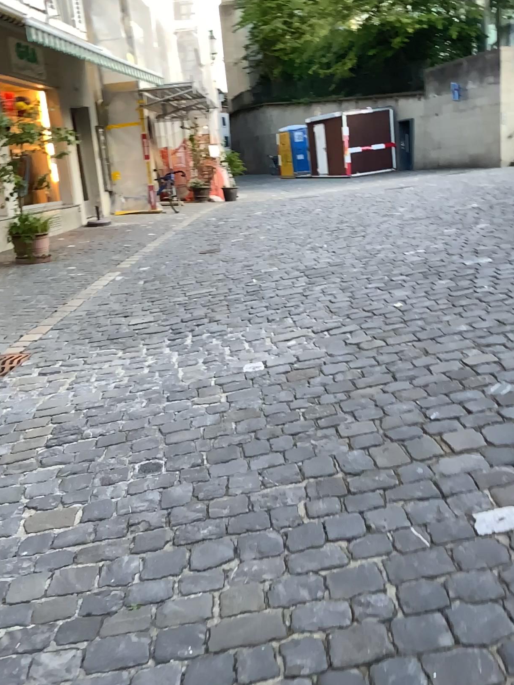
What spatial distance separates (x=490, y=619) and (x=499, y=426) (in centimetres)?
109

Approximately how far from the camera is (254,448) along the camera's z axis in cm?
282

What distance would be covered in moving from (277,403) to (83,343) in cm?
212

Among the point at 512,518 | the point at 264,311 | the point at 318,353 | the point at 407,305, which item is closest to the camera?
the point at 512,518

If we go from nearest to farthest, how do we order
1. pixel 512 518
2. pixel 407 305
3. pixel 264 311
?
1. pixel 512 518
2. pixel 407 305
3. pixel 264 311

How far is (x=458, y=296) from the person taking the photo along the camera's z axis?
4.48 metres

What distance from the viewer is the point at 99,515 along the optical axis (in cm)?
251

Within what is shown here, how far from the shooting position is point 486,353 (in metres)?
3.42

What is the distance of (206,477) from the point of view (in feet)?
8.73

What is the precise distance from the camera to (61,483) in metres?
2.80

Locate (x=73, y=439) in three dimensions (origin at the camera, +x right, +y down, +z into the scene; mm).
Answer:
(-865, 456, 3214)

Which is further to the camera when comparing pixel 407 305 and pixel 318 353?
pixel 407 305

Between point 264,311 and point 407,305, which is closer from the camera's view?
point 407,305

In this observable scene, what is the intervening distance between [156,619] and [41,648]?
315 millimetres

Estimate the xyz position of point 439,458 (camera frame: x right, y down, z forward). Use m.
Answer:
(0.68, 0.43, 2.51)

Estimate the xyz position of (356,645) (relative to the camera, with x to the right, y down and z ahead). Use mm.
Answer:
(251, 765, 1704)

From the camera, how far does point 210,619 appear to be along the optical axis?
6.18ft

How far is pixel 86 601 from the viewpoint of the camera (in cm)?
205

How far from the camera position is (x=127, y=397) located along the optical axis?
3636mm

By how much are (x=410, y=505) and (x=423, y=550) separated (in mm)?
246

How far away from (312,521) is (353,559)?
10.2 inches

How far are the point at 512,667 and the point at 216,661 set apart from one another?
0.72 metres
